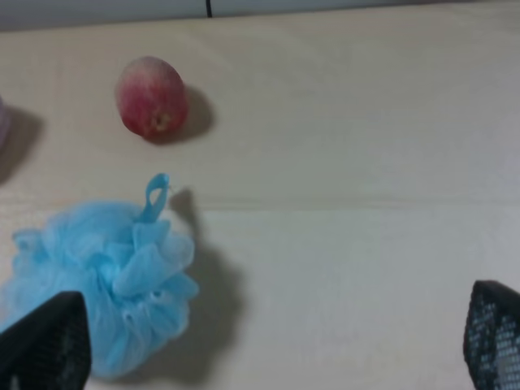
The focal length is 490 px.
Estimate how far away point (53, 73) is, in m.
0.530
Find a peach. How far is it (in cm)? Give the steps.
Position in the image: (150, 91)
Edge pixels: (141, 58), (160, 134)
Apparent span = √((160 - 141)² + (134 - 58)²) = 78 px
Physical span ≈ 7.3 cm
Depth = focal length × physical span / apparent span = 490 × 7.3 / 78 = 45.9 cm
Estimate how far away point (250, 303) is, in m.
0.435
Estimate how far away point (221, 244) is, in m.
0.456
